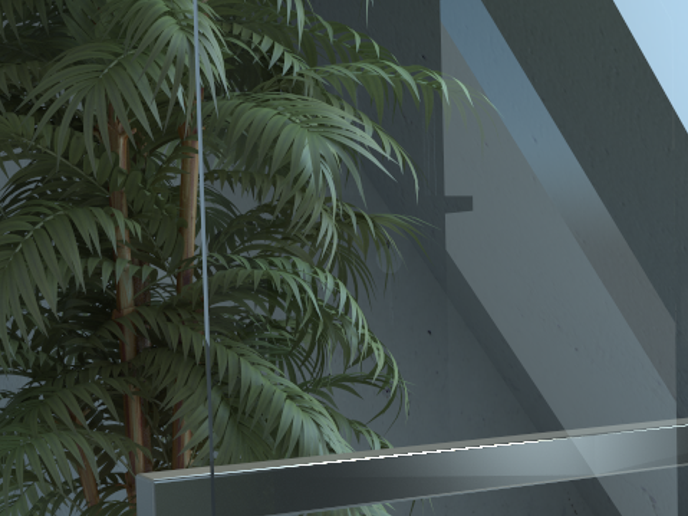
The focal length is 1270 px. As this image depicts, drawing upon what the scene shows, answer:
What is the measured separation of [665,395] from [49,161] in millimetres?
1135

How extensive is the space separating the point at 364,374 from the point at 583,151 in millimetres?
188

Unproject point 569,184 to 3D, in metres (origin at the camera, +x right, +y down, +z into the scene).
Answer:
(0.13, -0.04, 0.73)

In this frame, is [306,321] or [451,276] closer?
[306,321]

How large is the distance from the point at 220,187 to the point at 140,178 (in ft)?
3.66

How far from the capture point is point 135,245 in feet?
5.94

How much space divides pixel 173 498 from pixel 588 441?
24 centimetres

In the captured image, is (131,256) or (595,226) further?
(131,256)

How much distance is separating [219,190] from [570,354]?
232mm

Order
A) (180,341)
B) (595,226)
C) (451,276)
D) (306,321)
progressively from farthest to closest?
(180,341) > (595,226) > (451,276) > (306,321)

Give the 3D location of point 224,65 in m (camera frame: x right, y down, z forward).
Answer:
(-0.06, -0.09, 0.63)

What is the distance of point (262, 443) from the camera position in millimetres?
634

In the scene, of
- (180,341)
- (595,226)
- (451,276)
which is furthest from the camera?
(180,341)

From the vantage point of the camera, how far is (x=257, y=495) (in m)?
0.63

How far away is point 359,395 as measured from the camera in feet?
2.17

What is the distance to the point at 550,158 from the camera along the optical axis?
2.37 ft

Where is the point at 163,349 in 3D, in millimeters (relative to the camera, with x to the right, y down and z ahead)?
(-246, 125, 1726)

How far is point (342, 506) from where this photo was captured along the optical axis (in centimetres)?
65

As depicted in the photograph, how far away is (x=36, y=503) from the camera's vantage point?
6.31 feet

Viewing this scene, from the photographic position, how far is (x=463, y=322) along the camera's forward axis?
692mm

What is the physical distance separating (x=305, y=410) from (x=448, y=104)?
0.60 ft

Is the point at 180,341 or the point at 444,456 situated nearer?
the point at 444,456

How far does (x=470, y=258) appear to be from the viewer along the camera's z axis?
69cm
